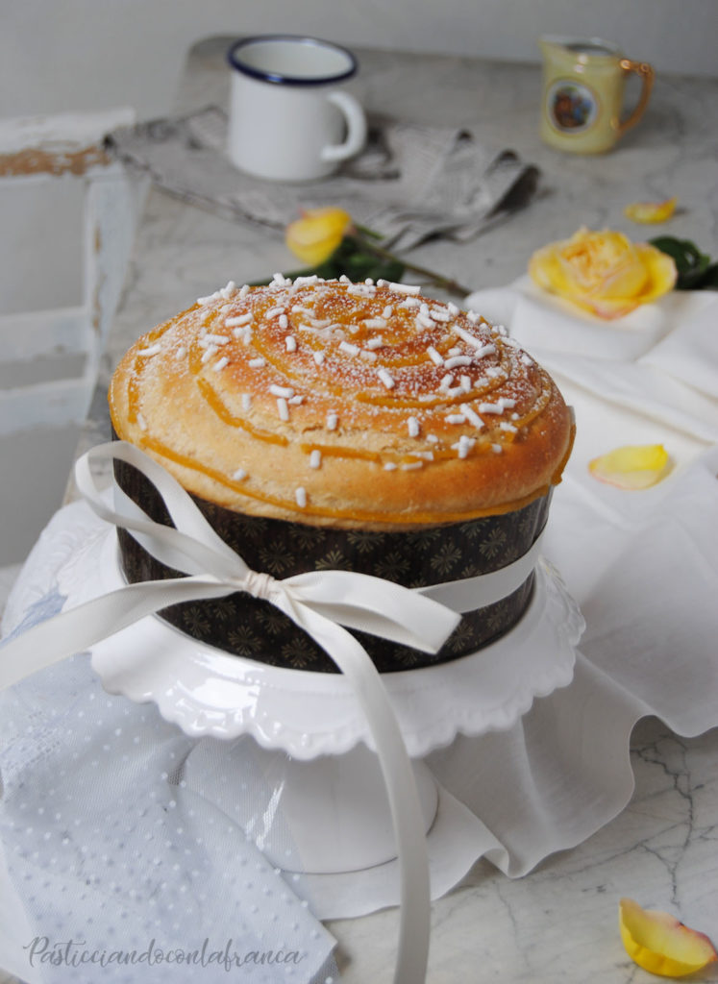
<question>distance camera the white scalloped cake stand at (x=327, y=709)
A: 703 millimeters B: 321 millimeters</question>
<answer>A</answer>
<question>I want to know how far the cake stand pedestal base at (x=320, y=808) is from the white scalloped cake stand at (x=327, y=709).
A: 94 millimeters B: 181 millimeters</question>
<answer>A</answer>
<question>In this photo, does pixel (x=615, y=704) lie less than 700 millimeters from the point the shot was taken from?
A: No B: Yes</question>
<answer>A</answer>
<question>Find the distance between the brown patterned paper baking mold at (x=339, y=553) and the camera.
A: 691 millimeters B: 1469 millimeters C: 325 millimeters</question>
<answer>A</answer>
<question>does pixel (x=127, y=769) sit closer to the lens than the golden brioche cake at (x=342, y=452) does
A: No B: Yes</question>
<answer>A</answer>
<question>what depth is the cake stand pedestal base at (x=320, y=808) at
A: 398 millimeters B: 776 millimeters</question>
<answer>B</answer>
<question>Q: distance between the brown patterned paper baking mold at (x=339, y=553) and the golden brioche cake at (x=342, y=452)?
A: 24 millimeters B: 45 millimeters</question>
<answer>B</answer>
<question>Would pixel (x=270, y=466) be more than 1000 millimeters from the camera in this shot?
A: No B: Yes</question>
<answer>A</answer>
